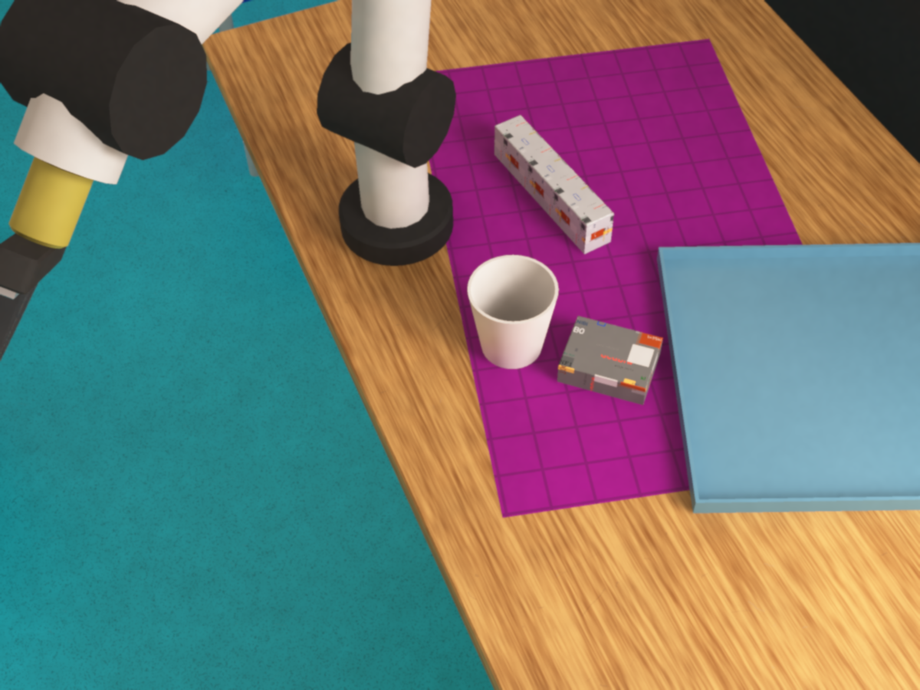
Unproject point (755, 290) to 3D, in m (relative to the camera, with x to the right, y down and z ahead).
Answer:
(0.308, -0.056, 1.266)

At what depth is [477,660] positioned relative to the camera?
1911 millimetres

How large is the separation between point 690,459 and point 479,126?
1.691ft

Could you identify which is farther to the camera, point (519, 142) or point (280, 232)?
point (280, 232)

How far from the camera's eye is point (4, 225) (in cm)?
251.7

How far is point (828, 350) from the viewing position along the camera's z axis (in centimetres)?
121.6

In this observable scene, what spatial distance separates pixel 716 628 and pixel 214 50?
37.37 inches

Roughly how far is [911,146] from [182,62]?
1.097 meters

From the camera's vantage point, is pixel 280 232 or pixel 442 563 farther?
pixel 280 232

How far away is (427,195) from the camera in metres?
1.293

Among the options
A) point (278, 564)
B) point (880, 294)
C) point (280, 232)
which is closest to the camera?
point (880, 294)

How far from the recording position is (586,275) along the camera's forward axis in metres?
1.288

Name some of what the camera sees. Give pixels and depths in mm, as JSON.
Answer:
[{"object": "box", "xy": [553, 184], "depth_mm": 1309}]

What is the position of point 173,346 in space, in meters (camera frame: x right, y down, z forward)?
(-0.544, 0.004, 2.311)

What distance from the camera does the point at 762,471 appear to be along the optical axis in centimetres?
113.0

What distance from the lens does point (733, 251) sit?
1286 mm

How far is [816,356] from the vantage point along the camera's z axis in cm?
121.2

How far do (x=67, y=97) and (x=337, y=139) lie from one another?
0.652 m
